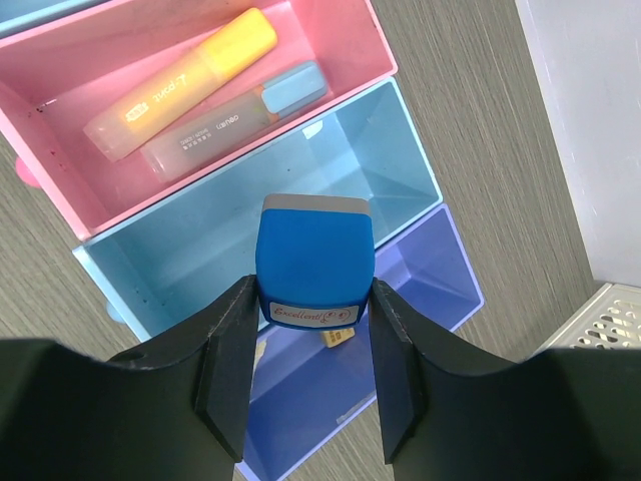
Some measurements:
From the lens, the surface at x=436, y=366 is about 2.6 in away.
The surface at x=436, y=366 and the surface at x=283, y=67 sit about 8.9 in from each other.
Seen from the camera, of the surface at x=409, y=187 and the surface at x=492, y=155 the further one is the surface at x=492, y=155.
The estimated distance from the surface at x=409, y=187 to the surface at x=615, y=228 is 10.2 in.
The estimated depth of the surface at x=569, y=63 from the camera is 12.7 in.
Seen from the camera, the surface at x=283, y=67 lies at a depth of 9.7 in.
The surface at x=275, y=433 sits 8.9 in from the camera.
